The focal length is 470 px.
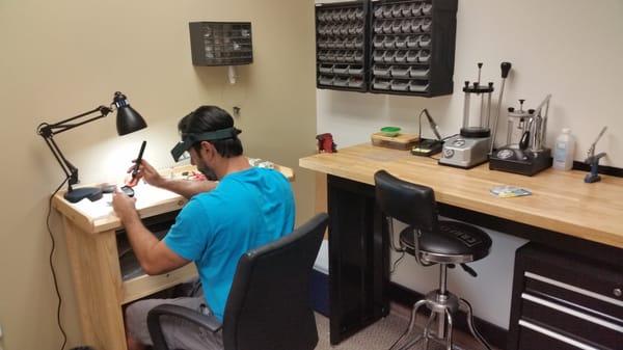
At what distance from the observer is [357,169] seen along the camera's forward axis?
2102 mm

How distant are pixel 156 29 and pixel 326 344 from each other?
71.8 inches

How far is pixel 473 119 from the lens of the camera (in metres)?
2.33

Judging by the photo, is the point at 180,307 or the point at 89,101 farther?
the point at 89,101

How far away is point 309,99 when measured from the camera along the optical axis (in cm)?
312

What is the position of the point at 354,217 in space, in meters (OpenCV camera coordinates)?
(0.22, 0.22, 2.40)

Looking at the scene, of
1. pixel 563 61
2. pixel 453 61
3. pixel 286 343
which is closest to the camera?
pixel 286 343

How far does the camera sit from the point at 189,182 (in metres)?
2.06

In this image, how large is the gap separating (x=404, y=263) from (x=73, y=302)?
178cm

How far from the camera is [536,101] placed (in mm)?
2094

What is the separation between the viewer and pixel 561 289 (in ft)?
5.02

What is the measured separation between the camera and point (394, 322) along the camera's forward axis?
106 inches

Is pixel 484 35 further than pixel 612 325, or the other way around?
pixel 484 35

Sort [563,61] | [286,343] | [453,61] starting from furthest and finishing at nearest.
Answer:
[453,61]
[563,61]
[286,343]

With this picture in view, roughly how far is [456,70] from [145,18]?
5.08 ft

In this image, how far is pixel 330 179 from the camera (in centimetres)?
225

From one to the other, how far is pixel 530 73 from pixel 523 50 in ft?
0.35

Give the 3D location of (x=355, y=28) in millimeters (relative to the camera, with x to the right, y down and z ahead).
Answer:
(237, -786, 2533)

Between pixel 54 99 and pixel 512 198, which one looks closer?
pixel 512 198

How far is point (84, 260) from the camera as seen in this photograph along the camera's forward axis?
210 cm

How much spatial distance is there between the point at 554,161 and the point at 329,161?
38.8 inches

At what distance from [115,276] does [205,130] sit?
75cm

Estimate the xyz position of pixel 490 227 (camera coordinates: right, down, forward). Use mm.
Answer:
(655, 194, 1727)
